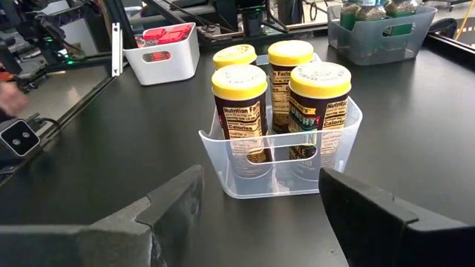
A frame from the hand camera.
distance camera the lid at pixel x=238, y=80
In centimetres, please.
21
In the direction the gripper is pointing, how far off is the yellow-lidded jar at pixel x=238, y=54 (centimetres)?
19
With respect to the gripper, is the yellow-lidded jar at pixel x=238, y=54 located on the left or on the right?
left
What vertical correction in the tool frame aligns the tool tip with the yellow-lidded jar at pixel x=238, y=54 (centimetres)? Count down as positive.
-5
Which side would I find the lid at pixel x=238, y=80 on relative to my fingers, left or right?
left
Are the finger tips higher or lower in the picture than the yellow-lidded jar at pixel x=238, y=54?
lower
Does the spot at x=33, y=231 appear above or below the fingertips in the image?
below
